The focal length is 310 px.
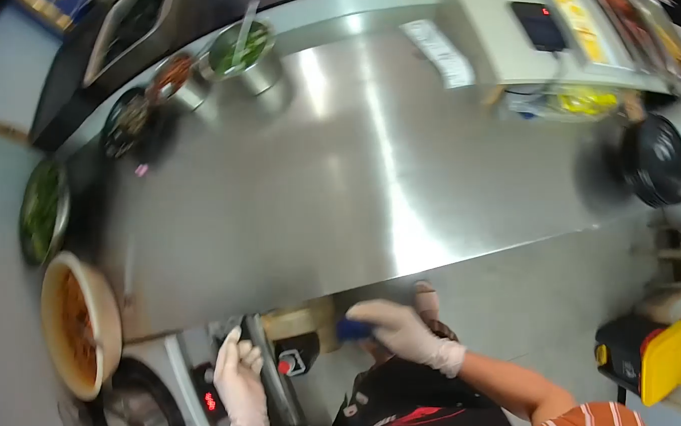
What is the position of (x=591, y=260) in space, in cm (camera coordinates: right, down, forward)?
(117.5, 18.9, 109.3)

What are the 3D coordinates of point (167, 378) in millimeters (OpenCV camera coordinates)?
(-427, 351, 560)

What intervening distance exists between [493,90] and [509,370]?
499mm

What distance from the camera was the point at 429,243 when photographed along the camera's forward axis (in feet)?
4.399

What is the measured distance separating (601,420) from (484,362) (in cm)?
23.7

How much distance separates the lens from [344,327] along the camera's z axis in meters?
0.473

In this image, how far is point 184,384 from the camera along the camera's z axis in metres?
0.560

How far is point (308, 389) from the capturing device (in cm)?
126.4

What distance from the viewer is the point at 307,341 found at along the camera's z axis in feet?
3.552

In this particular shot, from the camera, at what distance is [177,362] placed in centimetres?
56.8

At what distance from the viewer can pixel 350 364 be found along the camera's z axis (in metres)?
1.204

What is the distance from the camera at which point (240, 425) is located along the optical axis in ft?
1.066

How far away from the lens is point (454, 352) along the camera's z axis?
0.391m

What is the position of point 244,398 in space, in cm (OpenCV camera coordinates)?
(-14.2, 23.9, 34.7)
